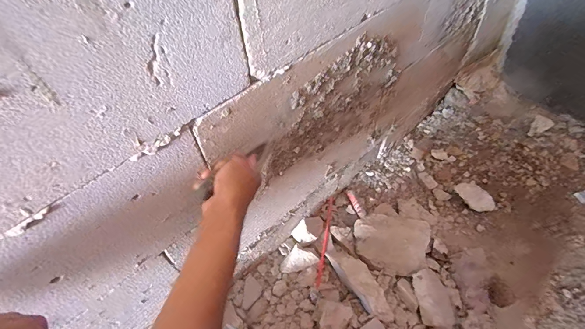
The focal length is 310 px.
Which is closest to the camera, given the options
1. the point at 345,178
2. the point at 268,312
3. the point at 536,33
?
the point at 268,312

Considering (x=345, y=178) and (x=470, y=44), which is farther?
(x=470, y=44)

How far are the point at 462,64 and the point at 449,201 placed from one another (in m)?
0.489

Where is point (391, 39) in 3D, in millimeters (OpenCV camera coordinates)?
(207, -263, 658)

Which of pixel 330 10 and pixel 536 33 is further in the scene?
pixel 536 33

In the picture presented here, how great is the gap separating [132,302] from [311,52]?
0.523 meters

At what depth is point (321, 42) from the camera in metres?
0.510

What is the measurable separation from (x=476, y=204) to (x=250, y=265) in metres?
0.684

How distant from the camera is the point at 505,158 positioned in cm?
105.6

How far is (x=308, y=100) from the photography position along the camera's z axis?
57.1cm

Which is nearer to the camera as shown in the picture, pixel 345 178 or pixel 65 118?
pixel 65 118

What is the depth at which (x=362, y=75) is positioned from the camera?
65.5cm

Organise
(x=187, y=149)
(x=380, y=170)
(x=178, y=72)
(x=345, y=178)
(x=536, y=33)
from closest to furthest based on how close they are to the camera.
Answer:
(x=178, y=72) < (x=187, y=149) < (x=345, y=178) < (x=380, y=170) < (x=536, y=33)

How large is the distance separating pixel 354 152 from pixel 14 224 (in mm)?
721

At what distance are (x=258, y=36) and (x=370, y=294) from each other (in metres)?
0.591

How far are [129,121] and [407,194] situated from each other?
0.851 metres

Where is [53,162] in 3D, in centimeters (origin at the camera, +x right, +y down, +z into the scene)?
(-24.7, -0.2, 32.3)

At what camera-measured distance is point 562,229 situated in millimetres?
911

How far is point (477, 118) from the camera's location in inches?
45.52

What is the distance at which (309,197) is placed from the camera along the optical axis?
0.835 meters

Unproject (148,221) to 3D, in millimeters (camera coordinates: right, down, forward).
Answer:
(-212, 84, 459)

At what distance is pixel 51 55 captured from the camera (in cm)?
27.2

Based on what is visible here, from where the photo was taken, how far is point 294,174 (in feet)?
2.277
